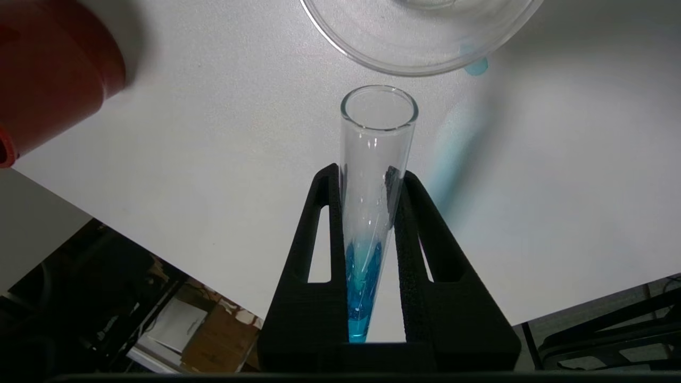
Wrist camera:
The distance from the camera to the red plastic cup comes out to twenty centimetres.
